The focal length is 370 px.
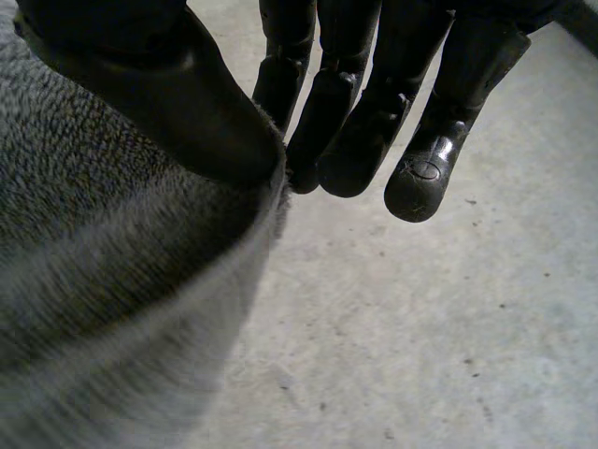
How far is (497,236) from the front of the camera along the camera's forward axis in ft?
2.36

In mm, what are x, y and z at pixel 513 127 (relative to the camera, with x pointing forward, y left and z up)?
(840, -501, 216)

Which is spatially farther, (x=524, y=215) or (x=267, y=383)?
(x=524, y=215)

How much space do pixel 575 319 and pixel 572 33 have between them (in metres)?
0.83

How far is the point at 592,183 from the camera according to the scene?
2.665 feet

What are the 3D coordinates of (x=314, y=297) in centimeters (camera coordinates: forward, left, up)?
(61.1, -3.1, -12.7)

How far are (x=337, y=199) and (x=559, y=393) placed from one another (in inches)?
19.71

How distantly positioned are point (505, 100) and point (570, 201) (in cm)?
27.7

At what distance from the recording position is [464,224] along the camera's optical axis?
0.72 metres

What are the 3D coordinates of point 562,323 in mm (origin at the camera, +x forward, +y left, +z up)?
(669, -489, -187)

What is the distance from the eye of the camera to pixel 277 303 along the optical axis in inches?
23.49

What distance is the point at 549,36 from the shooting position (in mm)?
1003

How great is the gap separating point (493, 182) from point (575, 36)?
618 millimetres

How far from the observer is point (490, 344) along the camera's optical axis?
24.87 inches

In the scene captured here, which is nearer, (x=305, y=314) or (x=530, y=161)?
(x=305, y=314)

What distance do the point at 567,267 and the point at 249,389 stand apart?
0.65 metres

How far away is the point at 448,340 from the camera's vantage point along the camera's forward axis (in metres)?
0.62

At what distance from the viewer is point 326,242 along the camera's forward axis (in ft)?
2.15

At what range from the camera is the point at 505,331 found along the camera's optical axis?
0.65 meters

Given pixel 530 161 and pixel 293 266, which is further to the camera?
pixel 530 161

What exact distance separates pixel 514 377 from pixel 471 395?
89 millimetres
